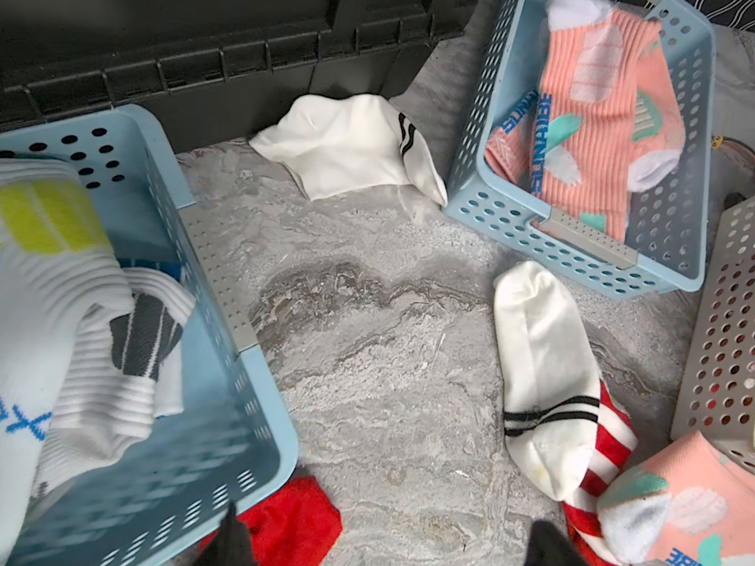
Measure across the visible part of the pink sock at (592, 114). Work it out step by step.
Real size ≈ 8.2 cm
Edge pixels: (537, 105), (634, 122)
Size in the image = sqrt((634 - 537)^2 + (122 - 105)^2) = 98 px
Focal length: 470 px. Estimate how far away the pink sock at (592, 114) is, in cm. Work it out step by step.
Distance = focal length * real size / size in the image = 470 * 8.2 / 98 = 39.3 cm
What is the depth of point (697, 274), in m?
0.366
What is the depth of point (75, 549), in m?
0.256
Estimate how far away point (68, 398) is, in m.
0.226
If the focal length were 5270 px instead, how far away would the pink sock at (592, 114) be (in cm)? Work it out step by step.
Distance = focal length * real size / size in the image = 5270 * 8.2 / 98 = 441.0 cm
